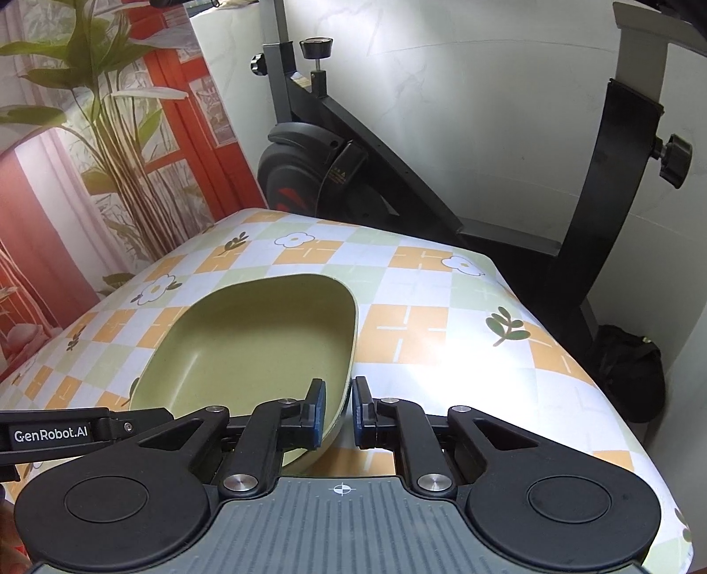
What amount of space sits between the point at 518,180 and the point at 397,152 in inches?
13.25

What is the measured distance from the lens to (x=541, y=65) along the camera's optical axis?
1.344ft

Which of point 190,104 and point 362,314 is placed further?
point 190,104

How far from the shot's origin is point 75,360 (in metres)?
0.311

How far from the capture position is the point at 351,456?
15.5 centimetres

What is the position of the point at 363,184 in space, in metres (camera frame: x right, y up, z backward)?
(0.045, 0.216, -0.558)

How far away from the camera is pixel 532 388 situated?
151 millimetres

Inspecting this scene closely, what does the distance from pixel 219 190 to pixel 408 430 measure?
0.630 m

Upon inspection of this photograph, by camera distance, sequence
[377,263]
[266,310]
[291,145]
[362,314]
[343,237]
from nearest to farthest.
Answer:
[266,310], [362,314], [377,263], [343,237], [291,145]

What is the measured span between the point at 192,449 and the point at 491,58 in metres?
0.753

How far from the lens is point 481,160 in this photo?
2.133ft

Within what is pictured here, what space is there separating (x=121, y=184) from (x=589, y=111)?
2.915 ft

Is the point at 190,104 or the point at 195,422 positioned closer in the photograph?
the point at 195,422

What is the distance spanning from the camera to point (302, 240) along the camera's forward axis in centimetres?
35.3

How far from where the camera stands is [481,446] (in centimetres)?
6.6

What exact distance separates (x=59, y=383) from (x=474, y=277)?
0.462 m

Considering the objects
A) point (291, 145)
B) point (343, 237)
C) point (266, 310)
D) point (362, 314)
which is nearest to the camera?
point (266, 310)

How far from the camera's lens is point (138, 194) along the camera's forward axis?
51.4cm

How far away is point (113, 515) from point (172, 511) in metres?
0.012

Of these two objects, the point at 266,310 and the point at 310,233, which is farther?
the point at 310,233

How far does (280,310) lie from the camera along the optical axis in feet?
0.659

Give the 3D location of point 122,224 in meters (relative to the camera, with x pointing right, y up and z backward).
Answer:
(-0.410, 0.156, -0.519)

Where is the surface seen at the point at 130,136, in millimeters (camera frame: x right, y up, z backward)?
(-378, 311, -454)
